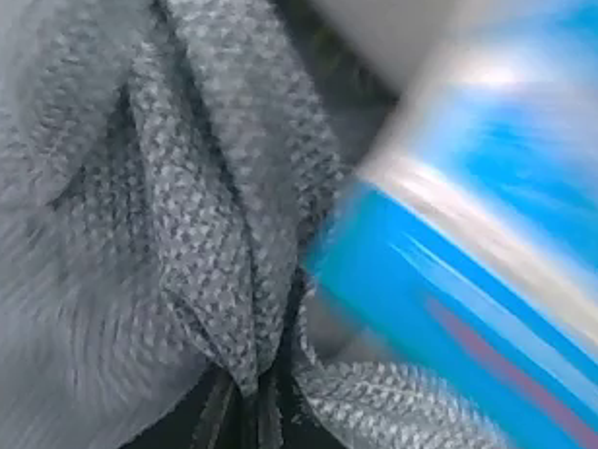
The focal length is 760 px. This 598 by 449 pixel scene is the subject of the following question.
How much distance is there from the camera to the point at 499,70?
0.118 meters

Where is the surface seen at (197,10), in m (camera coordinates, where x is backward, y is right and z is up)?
(-0.128, -0.017, 0.035)

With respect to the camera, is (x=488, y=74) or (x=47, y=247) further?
(x=47, y=247)

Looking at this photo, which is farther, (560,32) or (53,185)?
(53,185)

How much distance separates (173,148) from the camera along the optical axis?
5.15 inches

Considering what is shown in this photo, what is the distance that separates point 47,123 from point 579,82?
94 mm

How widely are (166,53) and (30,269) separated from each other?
0.057 metres

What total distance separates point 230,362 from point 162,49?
0.055 metres

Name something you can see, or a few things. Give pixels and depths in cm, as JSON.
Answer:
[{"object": "pillowcase", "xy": [129, 199], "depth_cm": 14.7}]

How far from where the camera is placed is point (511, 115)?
0.119 metres

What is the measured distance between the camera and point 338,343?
145 millimetres

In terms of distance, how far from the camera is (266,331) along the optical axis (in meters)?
0.129

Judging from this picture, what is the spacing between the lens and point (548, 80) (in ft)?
0.381

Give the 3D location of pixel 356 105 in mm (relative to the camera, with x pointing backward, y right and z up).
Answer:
(-138, 10, 21)

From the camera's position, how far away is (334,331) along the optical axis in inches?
5.67

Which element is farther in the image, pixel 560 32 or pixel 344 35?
pixel 344 35

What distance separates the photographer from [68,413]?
6.29 inches

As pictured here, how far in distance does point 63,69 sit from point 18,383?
0.070 m
